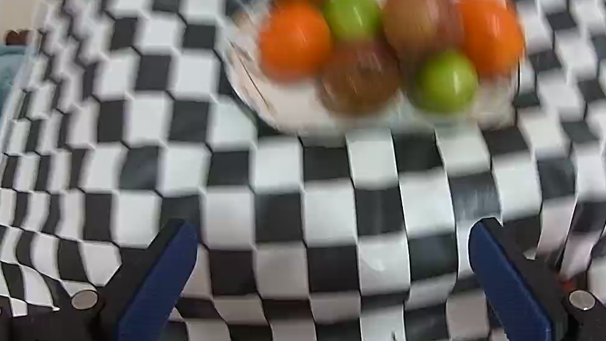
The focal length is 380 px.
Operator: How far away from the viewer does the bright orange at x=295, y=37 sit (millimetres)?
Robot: 316 millimetres
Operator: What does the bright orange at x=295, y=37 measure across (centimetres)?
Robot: 6.5 centimetres
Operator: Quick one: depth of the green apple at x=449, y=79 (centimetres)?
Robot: 30.2 centimetres
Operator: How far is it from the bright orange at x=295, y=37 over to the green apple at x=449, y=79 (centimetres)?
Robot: 13.5 centimetres
